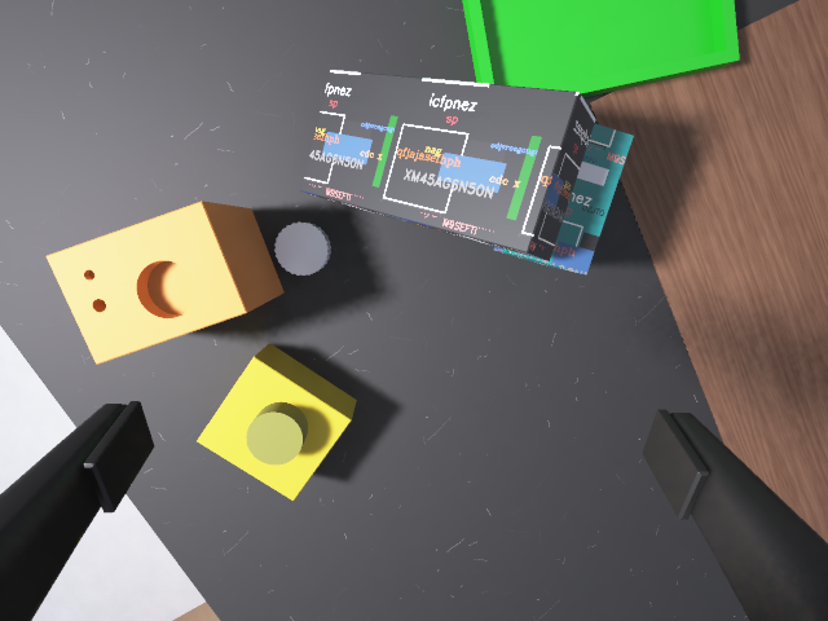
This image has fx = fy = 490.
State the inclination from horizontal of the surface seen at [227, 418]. 0°
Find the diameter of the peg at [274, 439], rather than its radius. 2.9 cm
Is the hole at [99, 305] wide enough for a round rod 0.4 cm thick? yes
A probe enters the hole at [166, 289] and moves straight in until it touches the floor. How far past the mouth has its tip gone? 1.0 cm
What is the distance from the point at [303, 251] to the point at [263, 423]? 9.6 cm
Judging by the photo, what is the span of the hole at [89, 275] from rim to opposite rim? 0.5 cm
